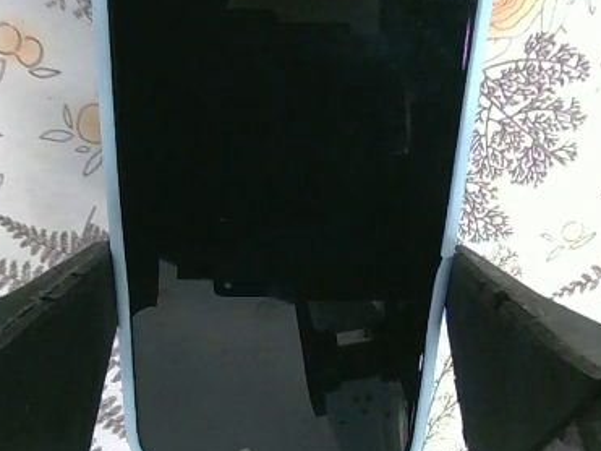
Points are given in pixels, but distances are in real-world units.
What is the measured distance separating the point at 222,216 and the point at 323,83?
0.035 metres

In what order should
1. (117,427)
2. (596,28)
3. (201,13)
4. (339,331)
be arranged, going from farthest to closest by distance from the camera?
(117,427) → (596,28) → (339,331) → (201,13)

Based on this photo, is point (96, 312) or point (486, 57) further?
point (486, 57)

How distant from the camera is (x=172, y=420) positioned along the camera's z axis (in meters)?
0.158

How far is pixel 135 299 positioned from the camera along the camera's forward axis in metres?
0.142

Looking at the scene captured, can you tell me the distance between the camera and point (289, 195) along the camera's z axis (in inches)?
5.19

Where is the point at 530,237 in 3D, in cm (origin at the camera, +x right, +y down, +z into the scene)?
(7.7, 0.4, 21.5)

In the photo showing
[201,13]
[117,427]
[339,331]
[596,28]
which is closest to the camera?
[201,13]

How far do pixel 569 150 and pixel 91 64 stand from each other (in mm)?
155

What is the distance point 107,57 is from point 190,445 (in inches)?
3.83

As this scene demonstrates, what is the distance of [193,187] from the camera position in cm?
13.1

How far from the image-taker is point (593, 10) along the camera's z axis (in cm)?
18.8

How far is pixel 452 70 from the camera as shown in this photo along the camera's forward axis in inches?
4.75

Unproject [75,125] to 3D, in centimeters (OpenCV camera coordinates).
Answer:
(-7.2, -3.2, 19.9)

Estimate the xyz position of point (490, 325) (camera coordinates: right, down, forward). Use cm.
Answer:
(3.4, 1.7, 11.4)

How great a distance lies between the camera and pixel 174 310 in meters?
0.144

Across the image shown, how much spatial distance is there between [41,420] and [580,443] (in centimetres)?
7.9

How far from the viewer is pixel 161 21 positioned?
0.116 m

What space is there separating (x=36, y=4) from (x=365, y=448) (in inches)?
6.21

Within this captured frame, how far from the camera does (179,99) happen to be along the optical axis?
12.2cm

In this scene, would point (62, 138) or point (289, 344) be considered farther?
point (62, 138)

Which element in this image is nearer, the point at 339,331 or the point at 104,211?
the point at 339,331

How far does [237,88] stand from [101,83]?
0.027m
